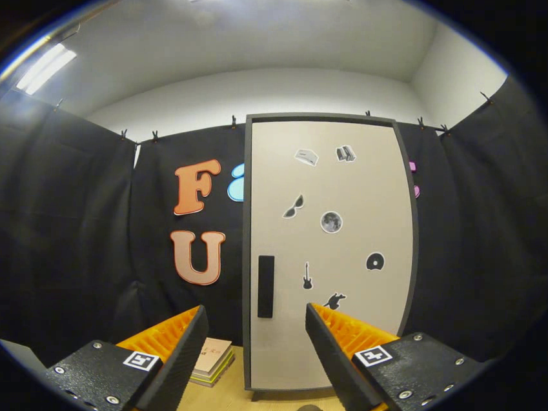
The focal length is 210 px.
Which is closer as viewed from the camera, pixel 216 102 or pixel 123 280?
pixel 123 280

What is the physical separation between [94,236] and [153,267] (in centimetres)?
38.2

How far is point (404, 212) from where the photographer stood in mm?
382

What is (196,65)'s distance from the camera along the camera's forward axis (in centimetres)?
171.9

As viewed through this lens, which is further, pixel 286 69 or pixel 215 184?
pixel 286 69

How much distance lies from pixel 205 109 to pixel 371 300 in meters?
1.96

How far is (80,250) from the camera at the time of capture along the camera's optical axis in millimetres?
637

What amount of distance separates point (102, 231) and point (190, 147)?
28.61 inches

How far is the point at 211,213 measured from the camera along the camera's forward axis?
38.70 inches

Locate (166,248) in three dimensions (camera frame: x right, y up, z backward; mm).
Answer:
(-561, -251, -983)

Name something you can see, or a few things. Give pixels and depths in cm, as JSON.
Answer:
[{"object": "shoe cabinet door", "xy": [331, 250], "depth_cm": 37.8}, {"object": "dark handle", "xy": [266, 286], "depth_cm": 35.7}]

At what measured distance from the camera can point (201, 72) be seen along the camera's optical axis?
1.85 m

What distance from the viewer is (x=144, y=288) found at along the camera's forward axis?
90.9cm

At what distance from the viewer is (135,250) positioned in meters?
0.95

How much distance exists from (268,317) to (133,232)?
99.3cm

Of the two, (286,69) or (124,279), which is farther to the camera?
(286,69)

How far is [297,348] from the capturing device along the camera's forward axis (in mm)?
339

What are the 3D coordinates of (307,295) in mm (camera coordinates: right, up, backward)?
(67, -193, -362)
